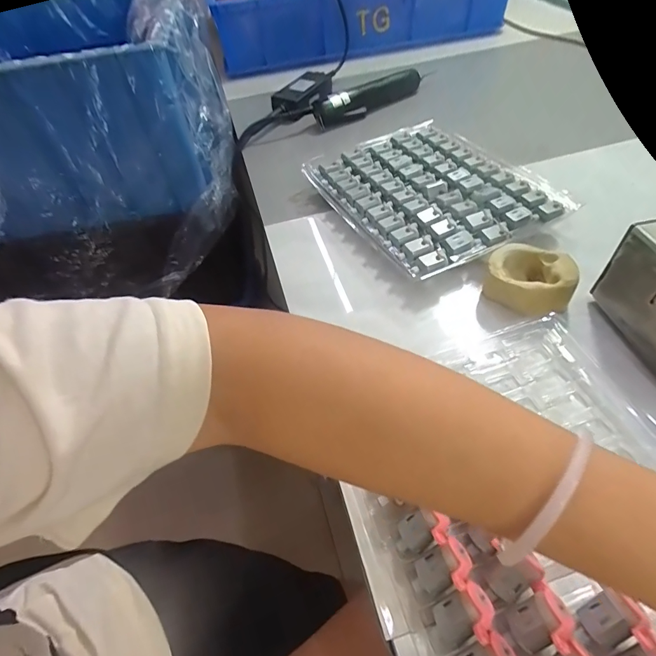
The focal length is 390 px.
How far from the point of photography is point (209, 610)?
461 mm

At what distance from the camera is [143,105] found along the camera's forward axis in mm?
557

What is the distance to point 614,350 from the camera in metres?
0.32

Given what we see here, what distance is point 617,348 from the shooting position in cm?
32.0

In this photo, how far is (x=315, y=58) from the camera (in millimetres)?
849

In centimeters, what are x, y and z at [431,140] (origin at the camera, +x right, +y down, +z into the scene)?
(13.5, -24.5, 51.4)

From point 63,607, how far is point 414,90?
2.718 feet

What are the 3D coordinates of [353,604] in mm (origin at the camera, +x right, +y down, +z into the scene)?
(24, 261, 372)

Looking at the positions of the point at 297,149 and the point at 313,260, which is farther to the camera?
the point at 297,149

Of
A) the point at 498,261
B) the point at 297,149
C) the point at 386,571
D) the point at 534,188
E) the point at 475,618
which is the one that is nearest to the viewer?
the point at 475,618

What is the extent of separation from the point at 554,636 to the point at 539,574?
27 millimetres

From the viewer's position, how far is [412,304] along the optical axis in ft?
1.21

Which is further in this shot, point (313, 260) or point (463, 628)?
point (313, 260)

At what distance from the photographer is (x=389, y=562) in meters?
0.23

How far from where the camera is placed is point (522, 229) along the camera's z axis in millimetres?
386

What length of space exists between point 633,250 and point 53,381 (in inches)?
14.52

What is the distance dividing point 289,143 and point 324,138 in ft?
0.19

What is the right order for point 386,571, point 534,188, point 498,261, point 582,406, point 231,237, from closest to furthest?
1. point 386,571
2. point 582,406
3. point 498,261
4. point 534,188
5. point 231,237

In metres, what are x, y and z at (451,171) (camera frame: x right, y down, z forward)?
(0.144, -0.182, 0.460)

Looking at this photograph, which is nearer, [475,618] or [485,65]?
[475,618]

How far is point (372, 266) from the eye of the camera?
0.41 m

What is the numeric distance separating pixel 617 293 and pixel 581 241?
113 mm

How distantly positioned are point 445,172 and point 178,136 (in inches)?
15.03
